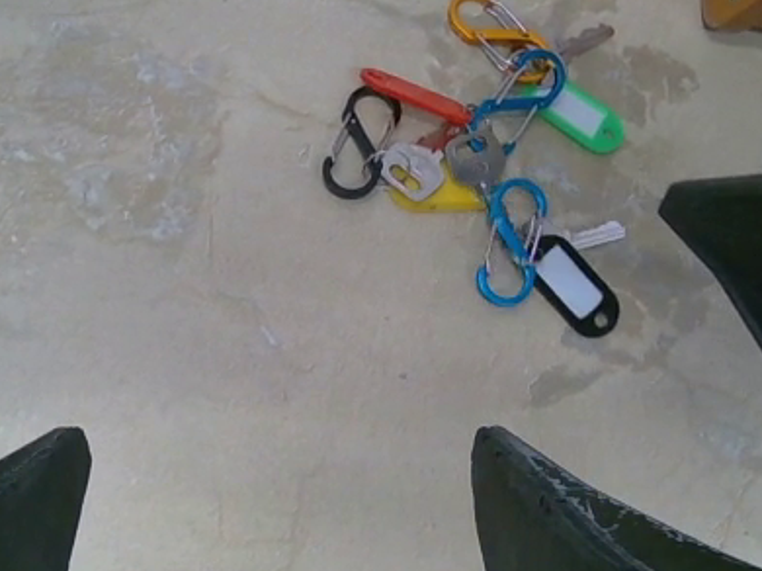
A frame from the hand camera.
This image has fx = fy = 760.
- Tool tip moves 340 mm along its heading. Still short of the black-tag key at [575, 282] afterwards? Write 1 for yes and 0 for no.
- 0
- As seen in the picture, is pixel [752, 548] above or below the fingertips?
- below
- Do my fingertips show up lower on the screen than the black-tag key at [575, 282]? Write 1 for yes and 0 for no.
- 1
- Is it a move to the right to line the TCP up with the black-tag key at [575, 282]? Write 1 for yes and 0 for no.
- 1
